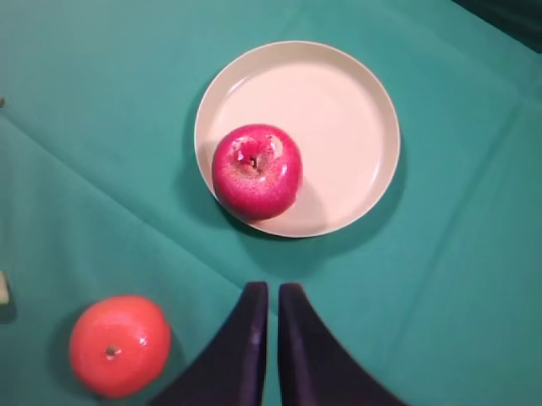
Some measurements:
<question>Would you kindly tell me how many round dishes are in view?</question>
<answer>There is one round dish in view.</answer>
<question>Tell me the depth offset from the crimson apple at (256, 172) to the spot at (526, 311). Measure in centimetres. No need to be exact. Just the number.</question>
<answer>5</answer>
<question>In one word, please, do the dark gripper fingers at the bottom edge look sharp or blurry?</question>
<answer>Blurry</answer>
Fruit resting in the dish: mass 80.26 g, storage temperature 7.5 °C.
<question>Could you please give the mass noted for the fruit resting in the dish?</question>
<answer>80.26 g</answer>
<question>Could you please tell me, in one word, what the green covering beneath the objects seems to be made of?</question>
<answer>Fabric</answer>
